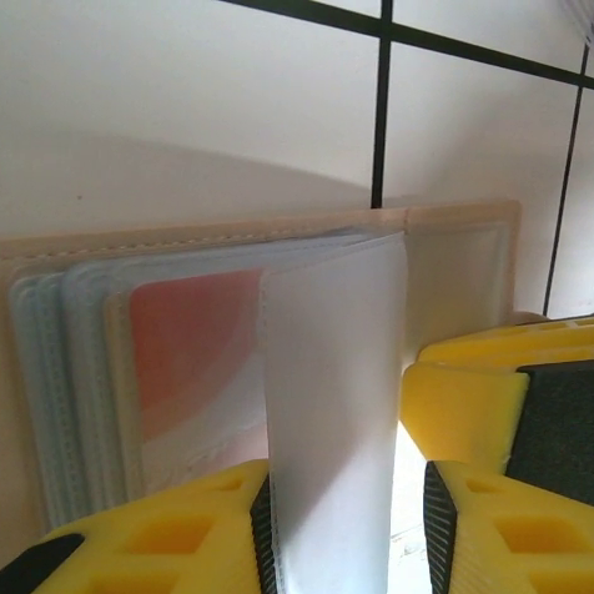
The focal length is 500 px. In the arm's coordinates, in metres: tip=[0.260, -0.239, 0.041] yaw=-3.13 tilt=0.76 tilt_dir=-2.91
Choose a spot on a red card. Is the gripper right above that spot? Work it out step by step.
Red card: at (194, 343)
Going straight down, the gripper lands at: (318, 456)
Gap right in the image ≈ -0.016 m
Gap up in the image ≈ 0.024 m
Image right, in the arm's axes = (cos(yaw), sin(yaw)) = (cos(-3.13), sin(-3.13)) = (-1.000, -0.012)
Image up, in the arm's axes = (-sin(yaw), cos(yaw)) = (0.012, -1.000)
Move = gap right × image right + gap up × image up = -0.016 × (-1.000, -0.012) + 0.024 × (0.012, -1.000) = (0.016, -0.024) m
Goal = tip + move = (0.260, -0.239) + (0.016, -0.024) = (0.276, -0.263) m
Length of the move = √(0.016² + (-0.024)²) = 0.029 m
Lined up (within 0.02 m)? 0.029 ≥ 0.02, so no
